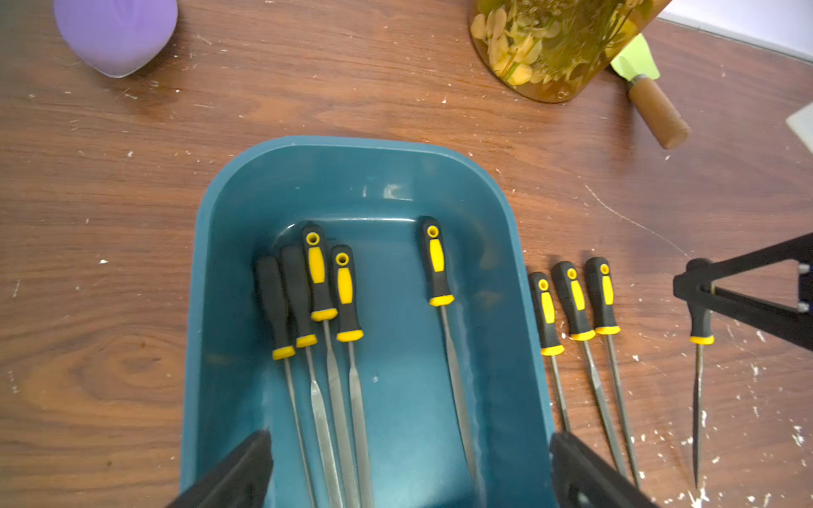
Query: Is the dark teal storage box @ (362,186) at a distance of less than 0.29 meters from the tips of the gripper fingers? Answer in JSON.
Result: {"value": true}
